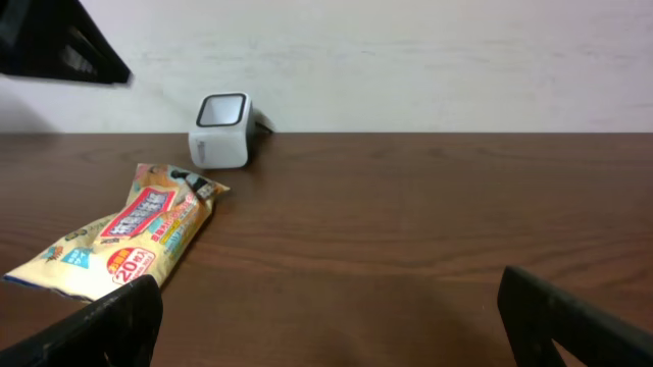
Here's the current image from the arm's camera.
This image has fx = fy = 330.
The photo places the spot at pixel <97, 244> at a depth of 326 mm.
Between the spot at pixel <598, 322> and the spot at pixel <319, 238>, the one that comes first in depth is the spot at pixel <598, 322>.
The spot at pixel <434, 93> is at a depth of 558 mm.
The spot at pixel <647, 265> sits 304 mm from the camera.
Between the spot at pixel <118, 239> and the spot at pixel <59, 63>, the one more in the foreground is the spot at pixel <59, 63>.
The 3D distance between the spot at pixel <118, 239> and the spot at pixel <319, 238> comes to 205 mm.
